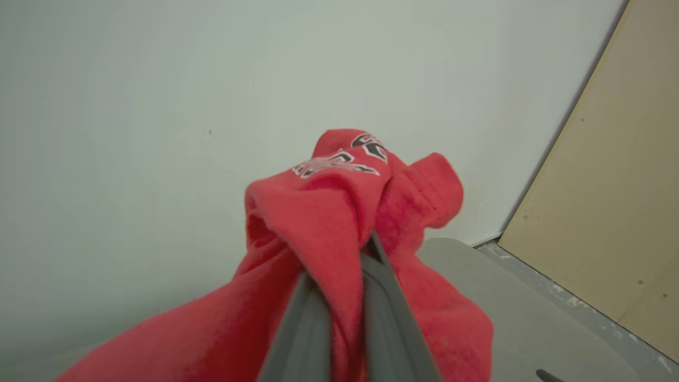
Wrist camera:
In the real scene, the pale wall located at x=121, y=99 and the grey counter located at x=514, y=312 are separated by 81.3 cm, point to point.
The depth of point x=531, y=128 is 99.2 cm.
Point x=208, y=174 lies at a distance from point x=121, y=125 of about 13.6 cm.
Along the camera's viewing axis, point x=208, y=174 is 46.0 cm out.
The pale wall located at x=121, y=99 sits 36.2 cm from the camera.
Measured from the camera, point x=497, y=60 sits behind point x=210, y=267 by 21.6 cm.
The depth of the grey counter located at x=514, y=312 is 58.2 cm.
